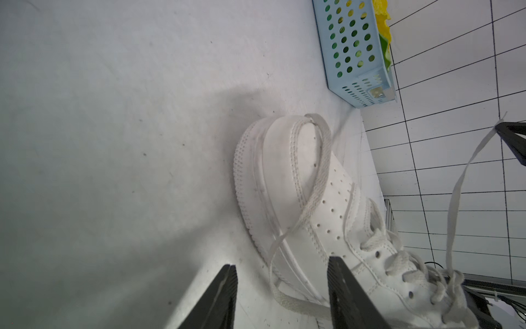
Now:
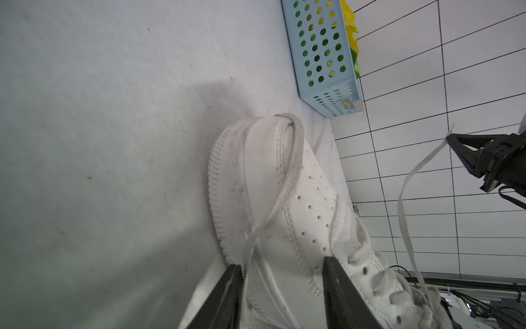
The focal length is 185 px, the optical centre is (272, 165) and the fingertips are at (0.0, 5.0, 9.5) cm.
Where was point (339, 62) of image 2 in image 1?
[368, 52]
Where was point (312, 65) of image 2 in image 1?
[341, 57]
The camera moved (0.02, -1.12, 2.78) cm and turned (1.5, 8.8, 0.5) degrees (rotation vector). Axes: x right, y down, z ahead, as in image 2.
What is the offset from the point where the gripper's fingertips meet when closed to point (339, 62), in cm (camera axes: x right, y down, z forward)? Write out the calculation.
In image 1: (368, 52)
Lens distortion: small
Without the rotation = (368, 52) rotated by (-1.5, -8.8, -0.5) degrees = (332, 65)
Parallax in x = 332 - 339 = -7 px, too small to triangulate
Estimated depth ≈ 24.9 cm
Right of the camera ≈ 9.1 cm
Down from the camera ≈ -13.0 cm
Offset = (right, down, depth) - fingertips = (9.1, -13.0, 24.9) - (0.0, 5.0, 9.5) = (9.1, -18.0, 15.4) cm
Between the fingers? no
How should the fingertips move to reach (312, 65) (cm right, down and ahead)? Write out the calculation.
In image 1: (341, 57)
Lens distortion: small
Without the rotation = (341, 57) rotated by (-1.5, -8.8, -0.5) degrees = (309, 67)
Parallax in x = 309 - 312 = -3 px, too small to triangulate
Estimated depth ≈ 26.8 cm
Right of the camera ≈ 5.9 cm
Down from the camera ≈ -13.5 cm
Offset = (right, down, depth) - fingertips = (5.9, -13.5, 26.8) - (0.0, 5.0, 9.5) = (5.9, -18.5, 17.3) cm
Between the fingers? no
